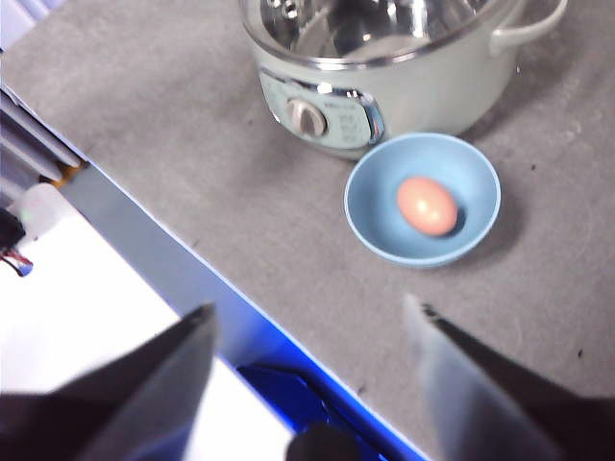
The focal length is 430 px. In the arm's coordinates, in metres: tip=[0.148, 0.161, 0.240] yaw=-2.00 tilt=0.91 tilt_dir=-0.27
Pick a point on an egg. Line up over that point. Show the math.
Egg: at (428, 206)
Where the gripper would land: (373, 412)
Offset right in the picture ≈ 0.057 m
Offset up in the picture ≈ 0.149 m
Picture right, in the arm's axes = (cos(yaw), sin(yaw)) = (cos(-2.00), sin(-2.00)) = (-0.416, -0.909)
Picture up, in the arm's axes = (-sin(yaw), cos(yaw)) = (0.909, -0.416)
Move = offset right × picture right + offset up × picture up = 0.057 × (-0.416, -0.909) + 0.149 × (0.909, -0.416) = (0.112, -0.114) m
Target = tip + move = (0.148, 0.161) + (0.112, -0.114) = (0.260, 0.047) m
Length of the move = √(0.112² + (-0.114)²) = 0.160 m
Lined up before the move (within 0.02 m)? 0.160 ≥ 0.02, so no
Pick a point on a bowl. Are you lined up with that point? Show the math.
Bowl: at (445, 158)
Where the gripper would land: (373, 412)
Offset right in the picture ≈ 0.077 m
Offset up in the picture ≈ 0.196 m
Picture right, in the arm's axes = (cos(yaw), sin(yaw)) = (cos(-2.00), sin(-2.00)) = (-0.416, -0.909)
Picture up, in the arm's axes = (-sin(yaw), cos(yaw)) = (0.909, -0.416)
Move = offset right × picture right + offset up × picture up = 0.077 × (-0.416, -0.909) + 0.196 × (0.909, -0.416) = (0.146, -0.152) m
Target = tip + move = (0.148, 0.161) + (0.146, -0.152) = (0.294, 0.009) m
Length of the move = √(0.146² + (-0.152)²) = 0.211 m
Lined up (within 0.02 m)? 0.211 ≥ 0.02, so no
